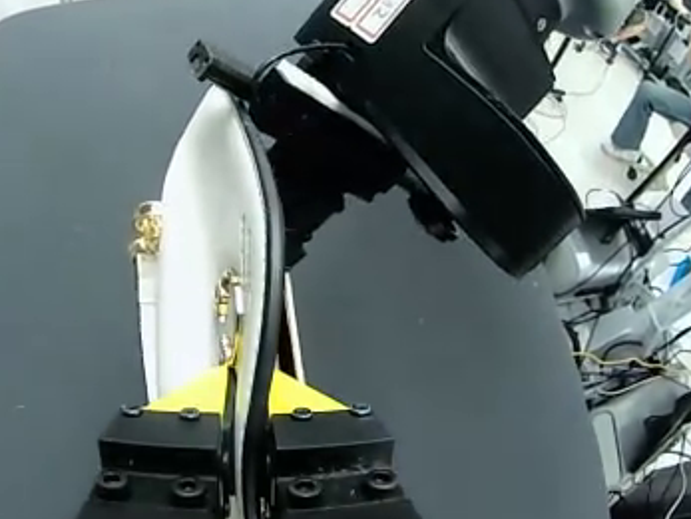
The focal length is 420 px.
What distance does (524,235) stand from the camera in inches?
4.02

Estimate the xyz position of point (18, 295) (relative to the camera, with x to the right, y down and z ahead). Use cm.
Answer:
(-26.4, 3.6, 27.1)

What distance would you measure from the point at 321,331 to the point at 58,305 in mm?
213

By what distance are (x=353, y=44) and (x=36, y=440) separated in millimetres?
320

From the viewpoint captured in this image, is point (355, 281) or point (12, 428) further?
point (355, 281)

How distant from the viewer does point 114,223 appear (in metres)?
0.324

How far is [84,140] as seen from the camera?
35.8 centimetres

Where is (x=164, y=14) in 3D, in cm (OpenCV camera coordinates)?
(-24.5, -35.4, 49.0)

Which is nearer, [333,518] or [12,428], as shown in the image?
[333,518]

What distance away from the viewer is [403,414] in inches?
12.24

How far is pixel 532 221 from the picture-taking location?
100 mm

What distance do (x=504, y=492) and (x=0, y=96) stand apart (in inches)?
26.91

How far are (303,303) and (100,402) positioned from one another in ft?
0.574

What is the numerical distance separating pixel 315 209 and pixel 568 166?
205.2 centimetres

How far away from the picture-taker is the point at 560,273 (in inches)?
43.82

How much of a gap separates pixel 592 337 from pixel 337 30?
132.0 cm

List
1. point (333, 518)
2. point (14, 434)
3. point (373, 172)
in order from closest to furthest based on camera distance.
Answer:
point (333, 518) < point (373, 172) < point (14, 434)

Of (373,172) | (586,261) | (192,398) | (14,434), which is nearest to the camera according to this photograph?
(192,398)

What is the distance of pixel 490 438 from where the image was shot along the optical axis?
0.316 m

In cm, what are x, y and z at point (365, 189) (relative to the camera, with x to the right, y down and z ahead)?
(0.8, -2.8, 17.0)

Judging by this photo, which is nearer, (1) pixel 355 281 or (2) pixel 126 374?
(2) pixel 126 374

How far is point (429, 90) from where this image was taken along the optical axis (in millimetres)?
104

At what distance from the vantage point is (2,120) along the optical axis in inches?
13.56
